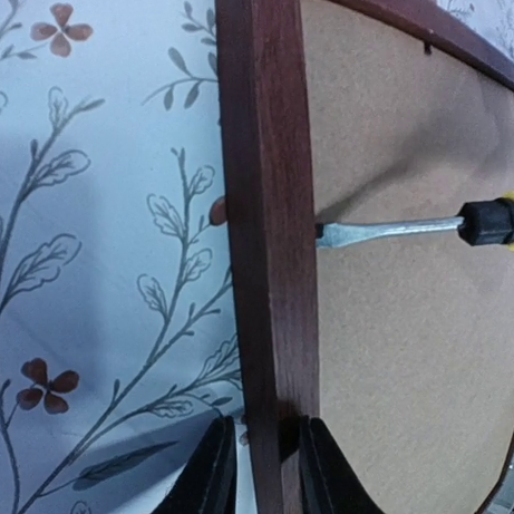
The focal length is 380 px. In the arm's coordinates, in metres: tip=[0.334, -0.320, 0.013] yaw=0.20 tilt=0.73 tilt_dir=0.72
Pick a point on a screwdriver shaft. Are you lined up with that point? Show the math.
Screwdriver shaft: at (332, 235)
Going straight down, the gripper lands at: (267, 433)
Error right in the image ≈ 0.022 m
Error up in the image ≈ 0.052 m
Image right, in the arm's axes = (cos(yaw), sin(yaw)) = (cos(0.20), sin(0.20)) = (0.980, 0.199)
Image up, in the arm's axes = (-sin(yaw), cos(yaw)) = (-0.199, 0.980)
Move = error right * image right + error up * image up = 0.022 * (0.980, 0.199) + 0.052 * (-0.199, 0.980) = (0.011, 0.055) m
Goal = tip + move = (0.334, -0.320) + (0.011, 0.055) = (0.345, -0.265) m
Distance to move = sqrt(0.011^2 + 0.055^2) = 0.056 m
Lined up (within 0.02 m)? 0.056 >= 0.02, so no
